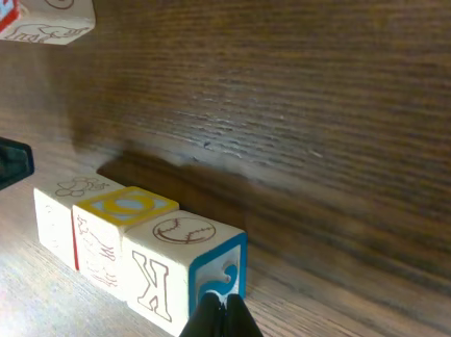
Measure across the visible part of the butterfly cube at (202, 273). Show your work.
Real span ≈ 4.1 cm
Opposite edges: (124, 273), (245, 273)
Apparent span = 245 - 124 = 121 px
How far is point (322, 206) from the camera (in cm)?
9.7
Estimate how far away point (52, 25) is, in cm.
13.1
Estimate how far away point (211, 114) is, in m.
0.114
